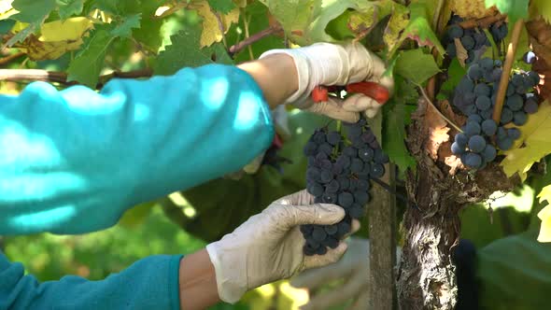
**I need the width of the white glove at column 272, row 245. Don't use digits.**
Ten centimetres.

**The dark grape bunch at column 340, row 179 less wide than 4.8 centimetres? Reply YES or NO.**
NO.

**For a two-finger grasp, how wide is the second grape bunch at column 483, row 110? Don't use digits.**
Eight centimetres.

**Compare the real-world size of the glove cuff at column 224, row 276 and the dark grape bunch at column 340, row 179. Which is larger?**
The dark grape bunch.

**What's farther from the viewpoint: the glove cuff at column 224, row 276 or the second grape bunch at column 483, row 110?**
The glove cuff.

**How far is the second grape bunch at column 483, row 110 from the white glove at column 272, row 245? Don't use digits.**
Forty-one centimetres.

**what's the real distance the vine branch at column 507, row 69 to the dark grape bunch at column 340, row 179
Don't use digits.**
Thirty centimetres.

